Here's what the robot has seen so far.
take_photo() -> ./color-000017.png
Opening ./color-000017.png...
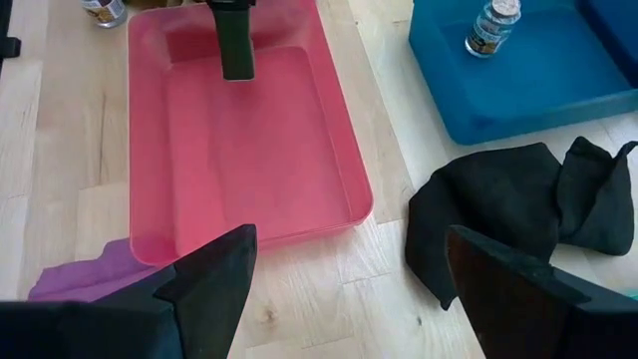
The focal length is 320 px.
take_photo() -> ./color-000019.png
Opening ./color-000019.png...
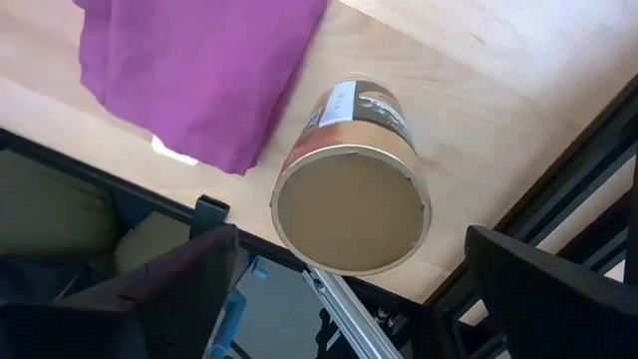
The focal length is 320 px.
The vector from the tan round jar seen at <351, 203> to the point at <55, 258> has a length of 639 mm.
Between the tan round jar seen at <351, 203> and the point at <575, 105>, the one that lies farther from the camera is the point at <575, 105>.
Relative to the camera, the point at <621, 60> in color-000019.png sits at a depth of 178 mm.
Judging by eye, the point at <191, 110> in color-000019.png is 180 mm from the camera.
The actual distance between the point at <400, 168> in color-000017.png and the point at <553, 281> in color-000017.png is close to 273 mm.
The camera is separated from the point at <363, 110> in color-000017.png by 360 mm.
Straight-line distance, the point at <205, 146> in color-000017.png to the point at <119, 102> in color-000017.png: 116 mm.
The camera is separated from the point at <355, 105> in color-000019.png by 142 mm.
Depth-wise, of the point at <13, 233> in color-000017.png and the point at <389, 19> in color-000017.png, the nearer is the point at <13, 233> in color-000017.png.
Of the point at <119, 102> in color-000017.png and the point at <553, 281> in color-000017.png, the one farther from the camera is the point at <119, 102> in color-000017.png.
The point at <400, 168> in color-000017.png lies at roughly 335 mm from the camera.
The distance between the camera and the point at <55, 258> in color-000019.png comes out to 541 mm.
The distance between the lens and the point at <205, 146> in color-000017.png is 337 mm.
